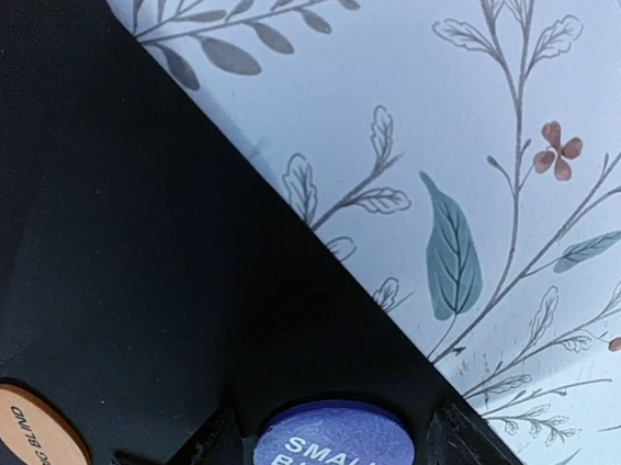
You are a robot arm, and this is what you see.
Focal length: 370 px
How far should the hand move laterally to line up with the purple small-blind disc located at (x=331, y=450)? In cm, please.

0.1 to the left

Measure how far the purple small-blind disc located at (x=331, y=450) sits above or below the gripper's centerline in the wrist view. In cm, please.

0.6 down

